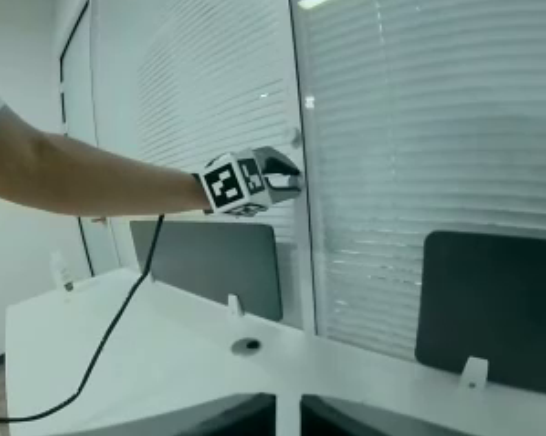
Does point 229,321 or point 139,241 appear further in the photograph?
point 139,241

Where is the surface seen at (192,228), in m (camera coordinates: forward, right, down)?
(0.776, -0.230, 0.028)

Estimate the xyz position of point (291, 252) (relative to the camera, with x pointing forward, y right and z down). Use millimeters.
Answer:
(589, 39, 74)

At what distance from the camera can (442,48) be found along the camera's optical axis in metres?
0.348

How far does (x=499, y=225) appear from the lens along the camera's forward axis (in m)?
0.328

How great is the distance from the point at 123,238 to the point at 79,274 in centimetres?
124.8

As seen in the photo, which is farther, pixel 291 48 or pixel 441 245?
pixel 291 48

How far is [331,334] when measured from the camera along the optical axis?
0.542m

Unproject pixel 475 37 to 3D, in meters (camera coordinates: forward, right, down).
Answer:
(0.313, 0.284, -0.271)

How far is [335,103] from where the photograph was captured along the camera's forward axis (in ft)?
1.583

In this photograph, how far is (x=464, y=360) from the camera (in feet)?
1.122

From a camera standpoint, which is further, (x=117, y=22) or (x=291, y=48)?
(x=117, y=22)

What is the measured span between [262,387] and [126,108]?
1.106 meters

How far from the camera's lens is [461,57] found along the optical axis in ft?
1.094

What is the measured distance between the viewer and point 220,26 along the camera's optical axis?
24.79 inches

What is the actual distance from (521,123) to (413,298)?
0.316 m

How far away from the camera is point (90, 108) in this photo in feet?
4.326

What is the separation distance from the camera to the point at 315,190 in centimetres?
53.3

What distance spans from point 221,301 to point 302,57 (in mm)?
630

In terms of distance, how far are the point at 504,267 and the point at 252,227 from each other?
475 millimetres

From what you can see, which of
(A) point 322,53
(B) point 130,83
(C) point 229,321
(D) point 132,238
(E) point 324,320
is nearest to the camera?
(A) point 322,53

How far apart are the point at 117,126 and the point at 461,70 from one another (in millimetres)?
1224

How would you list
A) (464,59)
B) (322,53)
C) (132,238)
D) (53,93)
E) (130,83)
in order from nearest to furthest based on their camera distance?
(464,59) → (322,53) → (130,83) → (132,238) → (53,93)
